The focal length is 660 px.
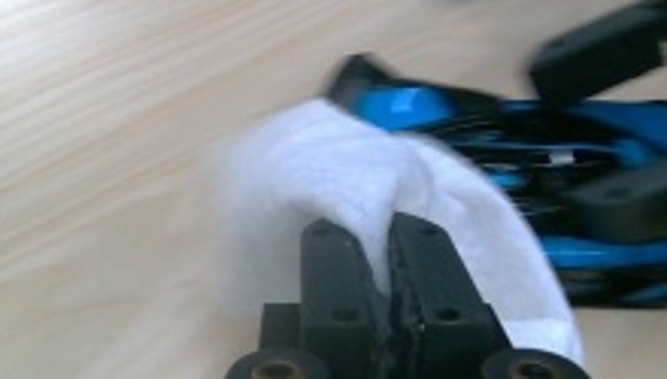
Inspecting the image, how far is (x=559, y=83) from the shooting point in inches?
7.86

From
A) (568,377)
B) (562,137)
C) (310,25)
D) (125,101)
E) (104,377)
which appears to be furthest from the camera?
(310,25)

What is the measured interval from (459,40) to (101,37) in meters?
0.135

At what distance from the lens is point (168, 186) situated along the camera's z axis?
0.197 m

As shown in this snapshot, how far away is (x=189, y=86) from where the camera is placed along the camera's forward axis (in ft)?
0.733

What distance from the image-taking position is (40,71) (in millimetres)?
216

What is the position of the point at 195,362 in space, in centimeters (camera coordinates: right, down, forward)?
(-3.5, 4.4, 16.5)

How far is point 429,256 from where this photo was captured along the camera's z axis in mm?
84

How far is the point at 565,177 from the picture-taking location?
0.606 ft

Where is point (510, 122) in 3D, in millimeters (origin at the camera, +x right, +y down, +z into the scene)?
(51, -19, 195)

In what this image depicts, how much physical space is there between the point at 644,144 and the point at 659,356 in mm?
65

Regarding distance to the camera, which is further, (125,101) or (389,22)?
(389,22)

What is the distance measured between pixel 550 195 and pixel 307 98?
0.090 m

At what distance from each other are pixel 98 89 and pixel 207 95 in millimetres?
36

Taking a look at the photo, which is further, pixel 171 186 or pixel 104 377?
pixel 171 186

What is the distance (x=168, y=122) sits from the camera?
21.2 centimetres

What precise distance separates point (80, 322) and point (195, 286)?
3.1 cm

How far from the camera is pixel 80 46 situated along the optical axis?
0.225 m

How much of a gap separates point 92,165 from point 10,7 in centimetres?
7.8

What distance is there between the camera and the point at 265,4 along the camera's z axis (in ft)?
0.842

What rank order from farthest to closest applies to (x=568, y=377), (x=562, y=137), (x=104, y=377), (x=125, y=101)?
(x=125, y=101) → (x=562, y=137) → (x=104, y=377) → (x=568, y=377)

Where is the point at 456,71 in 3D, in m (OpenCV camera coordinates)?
(0.046, -0.044, 0.253)
